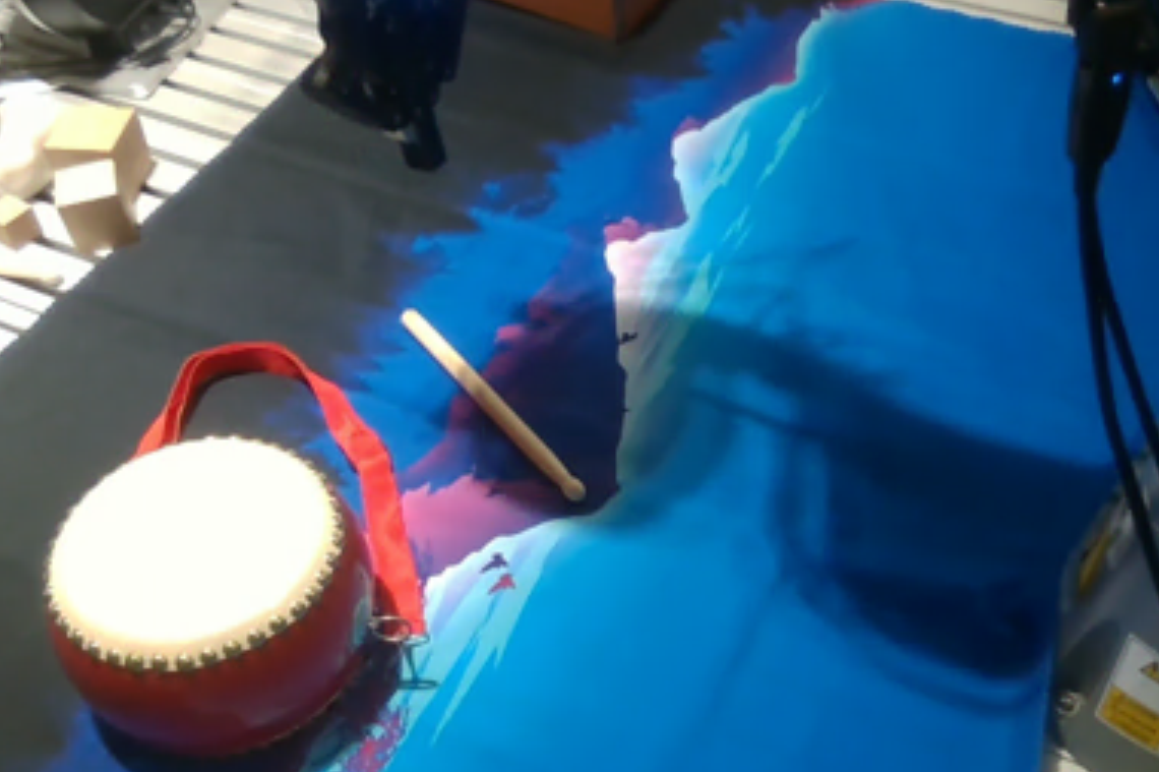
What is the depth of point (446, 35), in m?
0.81
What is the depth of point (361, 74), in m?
0.79
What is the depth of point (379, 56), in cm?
76.2
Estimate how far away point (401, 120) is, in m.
0.80
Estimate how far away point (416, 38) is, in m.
0.78
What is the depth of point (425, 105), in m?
0.81
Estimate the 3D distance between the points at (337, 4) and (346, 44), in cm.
2.1
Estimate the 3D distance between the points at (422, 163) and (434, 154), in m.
0.01
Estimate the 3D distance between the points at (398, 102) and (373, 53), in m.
0.04
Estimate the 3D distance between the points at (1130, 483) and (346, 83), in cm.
45.9
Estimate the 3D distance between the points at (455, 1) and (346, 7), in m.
0.09
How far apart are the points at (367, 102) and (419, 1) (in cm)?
6.2
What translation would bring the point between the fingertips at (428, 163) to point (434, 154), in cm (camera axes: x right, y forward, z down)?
0.4, -0.4, -0.5
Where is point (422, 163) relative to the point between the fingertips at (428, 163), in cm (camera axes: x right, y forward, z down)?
-0.2, -1.4, 0.3
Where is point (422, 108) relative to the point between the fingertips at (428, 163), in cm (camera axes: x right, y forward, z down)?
0.0, -2.6, -2.7
